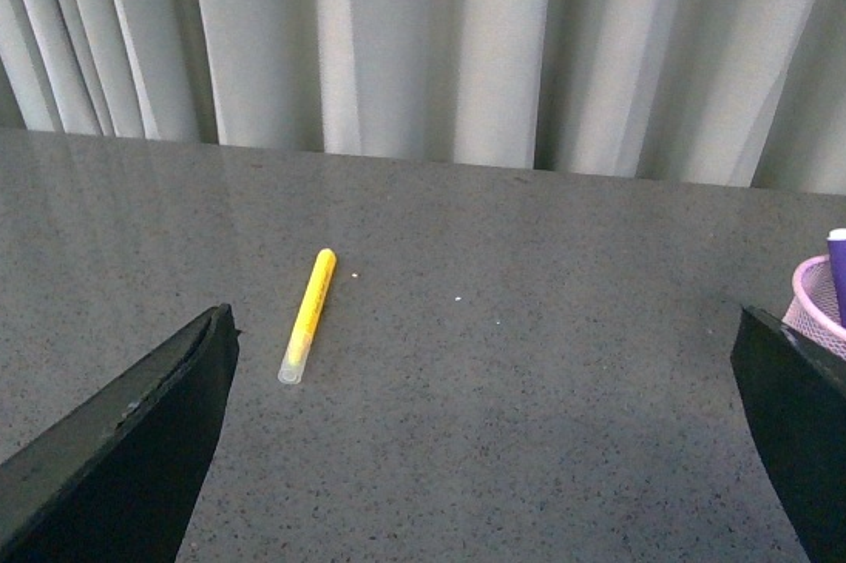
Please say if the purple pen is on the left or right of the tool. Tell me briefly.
Right, I think.
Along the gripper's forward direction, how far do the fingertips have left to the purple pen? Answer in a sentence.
The purple pen is 23.1 cm ahead.
